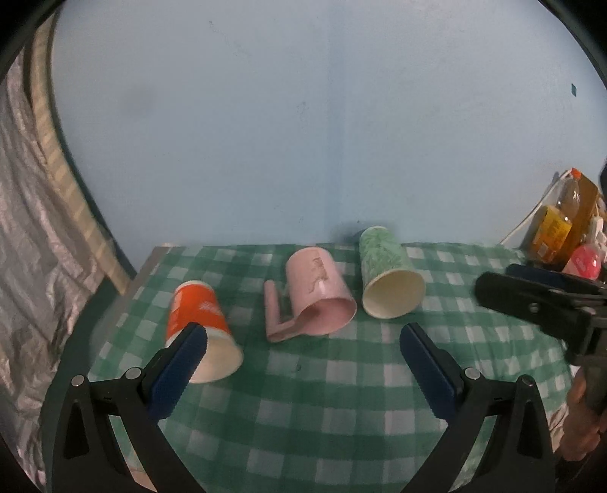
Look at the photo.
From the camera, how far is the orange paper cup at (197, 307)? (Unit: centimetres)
23.4 cm.
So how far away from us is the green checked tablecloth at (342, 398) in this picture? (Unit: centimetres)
22.0 cm.
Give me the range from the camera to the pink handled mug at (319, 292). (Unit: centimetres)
24.8 cm.
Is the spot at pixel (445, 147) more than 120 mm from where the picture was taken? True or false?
True.
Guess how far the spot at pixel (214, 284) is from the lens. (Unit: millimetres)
350 mm.
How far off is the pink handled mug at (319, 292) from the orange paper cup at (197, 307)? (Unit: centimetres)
13.4 cm.
